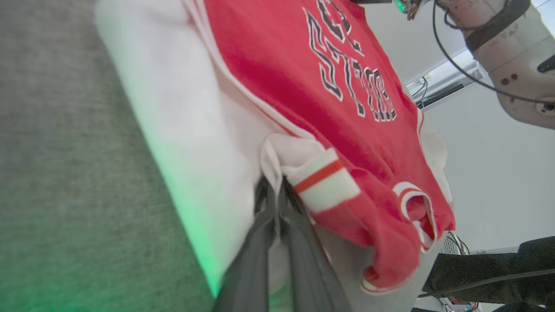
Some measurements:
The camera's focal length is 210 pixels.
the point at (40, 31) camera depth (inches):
2.1
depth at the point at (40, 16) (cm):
5.4
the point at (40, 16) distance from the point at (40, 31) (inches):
0.2
